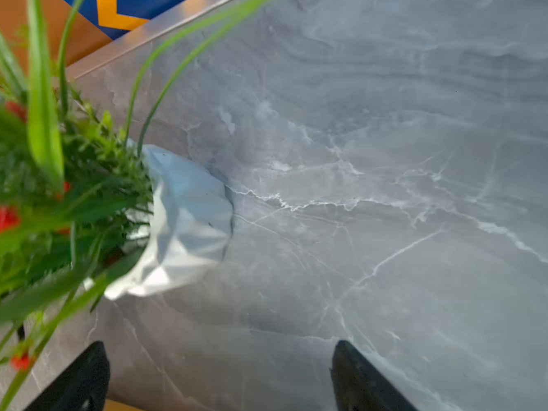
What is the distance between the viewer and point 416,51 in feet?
0.622

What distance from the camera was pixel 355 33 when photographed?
0.659ft

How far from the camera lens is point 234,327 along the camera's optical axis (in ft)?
0.662

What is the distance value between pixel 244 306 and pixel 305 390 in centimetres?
6.0

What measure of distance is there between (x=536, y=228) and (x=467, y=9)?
4.72 inches

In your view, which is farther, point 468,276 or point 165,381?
point 165,381

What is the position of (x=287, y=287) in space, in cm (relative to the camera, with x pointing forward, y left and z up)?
(19.5, -0.7, -5.2)

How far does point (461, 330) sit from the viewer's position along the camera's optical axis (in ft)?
0.556

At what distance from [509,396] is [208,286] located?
172 millimetres

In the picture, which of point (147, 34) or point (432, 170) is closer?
point (432, 170)

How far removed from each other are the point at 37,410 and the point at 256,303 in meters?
0.151

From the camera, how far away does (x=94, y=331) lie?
237mm

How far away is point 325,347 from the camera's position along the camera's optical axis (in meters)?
0.185

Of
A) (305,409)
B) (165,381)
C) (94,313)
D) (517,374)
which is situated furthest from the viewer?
(94,313)

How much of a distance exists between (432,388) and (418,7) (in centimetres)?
20.8

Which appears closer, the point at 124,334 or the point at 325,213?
the point at 325,213

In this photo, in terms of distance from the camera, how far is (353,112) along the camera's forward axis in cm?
19.6

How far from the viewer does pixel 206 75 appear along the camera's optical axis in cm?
23.2

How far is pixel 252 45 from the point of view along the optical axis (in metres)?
0.222

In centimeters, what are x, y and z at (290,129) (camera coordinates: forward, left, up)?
(20.6, -1.0, 5.1)

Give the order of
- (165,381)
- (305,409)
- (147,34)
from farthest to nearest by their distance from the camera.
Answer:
(147,34)
(165,381)
(305,409)

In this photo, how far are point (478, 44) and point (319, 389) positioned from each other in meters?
0.211

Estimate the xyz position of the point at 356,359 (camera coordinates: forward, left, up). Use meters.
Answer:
(0.090, -0.023, -0.043)
